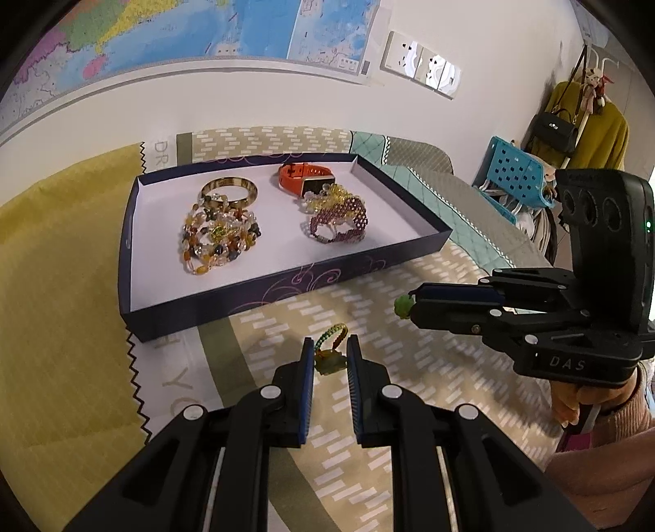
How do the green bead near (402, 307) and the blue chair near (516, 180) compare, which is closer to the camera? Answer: green bead
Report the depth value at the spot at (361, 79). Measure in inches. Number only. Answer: 13.0
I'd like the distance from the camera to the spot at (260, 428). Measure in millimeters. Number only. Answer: 63
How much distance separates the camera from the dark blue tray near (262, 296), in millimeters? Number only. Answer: 159
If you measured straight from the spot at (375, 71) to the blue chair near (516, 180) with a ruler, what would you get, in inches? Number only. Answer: 25.2
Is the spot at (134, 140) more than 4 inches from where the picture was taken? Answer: yes
